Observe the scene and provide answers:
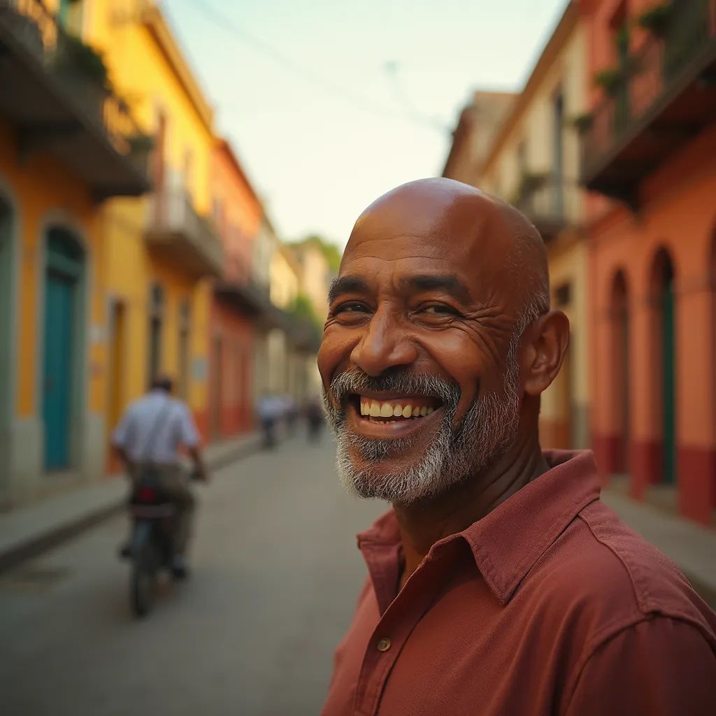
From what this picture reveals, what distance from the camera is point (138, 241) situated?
50.0 ft

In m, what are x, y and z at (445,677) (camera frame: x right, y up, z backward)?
(0.14, -0.52, -1.20)

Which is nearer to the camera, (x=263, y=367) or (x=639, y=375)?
(x=639, y=375)

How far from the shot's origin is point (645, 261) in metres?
10.8

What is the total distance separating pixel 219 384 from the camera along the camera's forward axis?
25438mm

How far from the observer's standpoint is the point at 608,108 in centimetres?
1124

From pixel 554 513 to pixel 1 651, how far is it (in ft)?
15.0

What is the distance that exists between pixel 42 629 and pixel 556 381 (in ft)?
41.9

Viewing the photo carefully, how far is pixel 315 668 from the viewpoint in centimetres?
444

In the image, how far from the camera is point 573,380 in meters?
15.2

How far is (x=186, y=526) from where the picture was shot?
21.6 feet

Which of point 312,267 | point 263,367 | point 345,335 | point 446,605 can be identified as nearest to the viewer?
point 446,605

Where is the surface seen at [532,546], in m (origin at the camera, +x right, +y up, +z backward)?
(0.29, -0.32, -1.24)

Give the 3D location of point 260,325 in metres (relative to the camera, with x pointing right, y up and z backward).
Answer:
(-4.33, 1.44, -32.78)

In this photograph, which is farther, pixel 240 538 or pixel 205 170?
pixel 205 170

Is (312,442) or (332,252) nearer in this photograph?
(312,442)

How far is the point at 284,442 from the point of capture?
2686 centimetres

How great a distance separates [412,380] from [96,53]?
11.1 m

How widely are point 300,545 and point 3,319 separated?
4948 millimetres

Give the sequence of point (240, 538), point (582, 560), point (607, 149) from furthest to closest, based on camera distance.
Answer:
point (607, 149) → point (240, 538) → point (582, 560)

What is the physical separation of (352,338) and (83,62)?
10794 millimetres

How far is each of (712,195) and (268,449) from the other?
16442mm

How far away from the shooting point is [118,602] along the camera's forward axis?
5.91 meters
